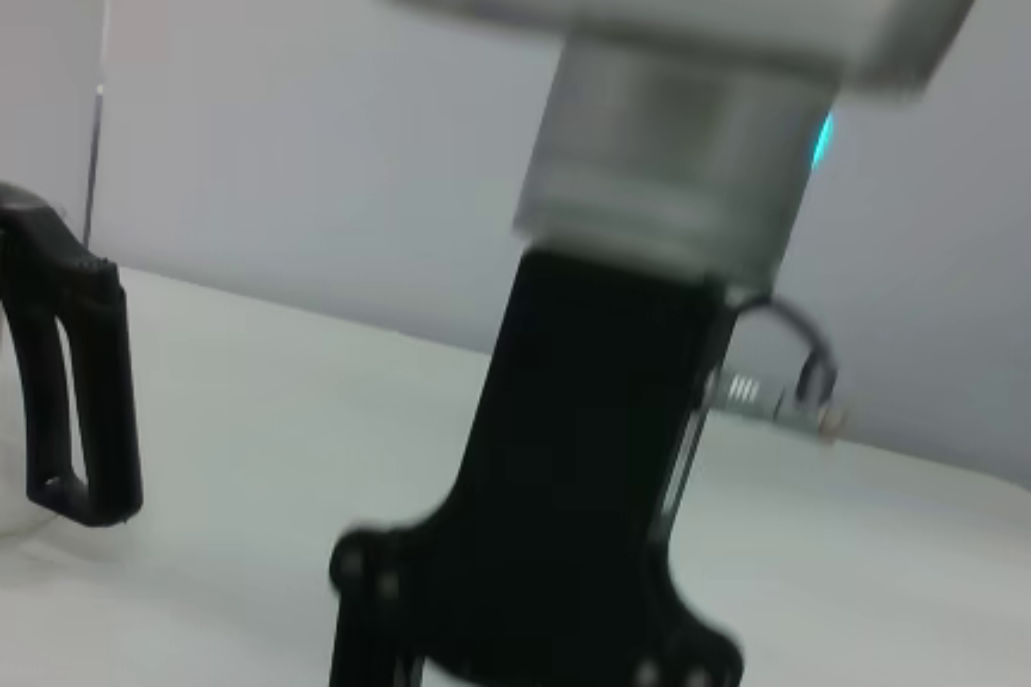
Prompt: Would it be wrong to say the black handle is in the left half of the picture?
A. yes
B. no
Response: B.

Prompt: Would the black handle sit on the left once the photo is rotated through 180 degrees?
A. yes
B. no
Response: B.

